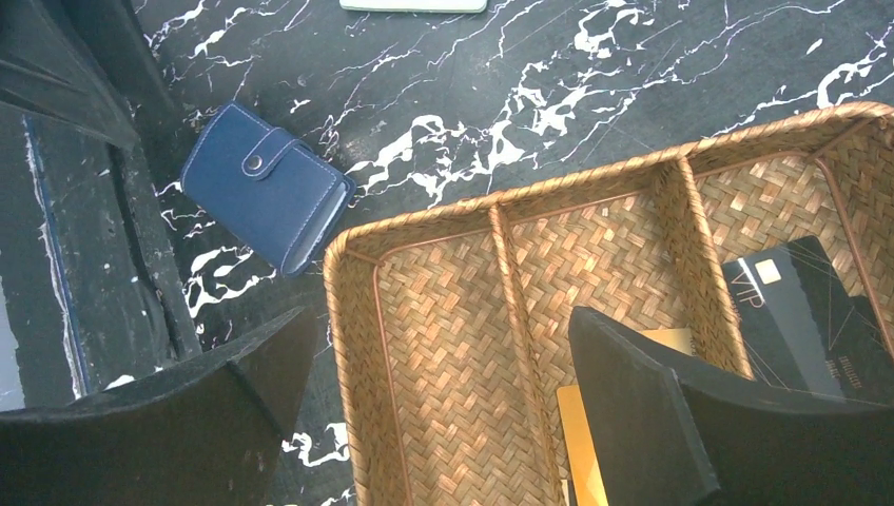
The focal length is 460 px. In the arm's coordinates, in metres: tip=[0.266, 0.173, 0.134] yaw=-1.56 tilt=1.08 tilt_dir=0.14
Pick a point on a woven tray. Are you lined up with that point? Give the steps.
Woven tray: at (349, 285)
Where the gripper would land if it went straight down: (480, 326)
Error right in the picture ≈ -0.064 m
Error up in the picture ≈ 0.022 m
Picture right, in the arm's axes = (cos(yaw), sin(yaw)) = (cos(-1.56), sin(-1.56)) = (0.011, -1.000)
Picture up, in the arm's axes = (-sin(yaw), cos(yaw)) = (1.000, 0.011)
Move = error right × picture right + error up × picture up = -0.064 × (0.011, -1.000) + 0.022 × (1.000, 0.011) = (0.021, 0.064) m
Target = tip + move = (0.266, 0.173) + (0.021, 0.064) = (0.287, 0.237) m
Length of the move = √(0.021² + 0.064²) = 0.067 m
Lined up (within 0.02 m)? 0.067 ≥ 0.02, so no
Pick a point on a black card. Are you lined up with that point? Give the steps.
Black card: at (802, 306)
Where the gripper would land if it went straight down: (480, 326)
Error right in the picture ≈ 0.159 m
Error up in the picture ≈ 0.006 m
Picture right, in the arm's axes = (cos(yaw), sin(yaw)) = (cos(-1.56), sin(-1.56)) = (0.011, -1.000)
Picture up, in the arm's axes = (-sin(yaw), cos(yaw)) = (1.000, 0.011)
Move = error right × picture right + error up × picture up = 0.159 × (0.011, -1.000) + 0.006 × (1.000, 0.011) = (0.008, -0.159) m
Target = tip + move = (0.266, 0.173) + (0.008, -0.159) = (0.274, 0.014) m
Length of the move = √(0.008² + (-0.159)²) = 0.159 m
Lined up (within 0.02 m)? 0.159 ≥ 0.02, so no
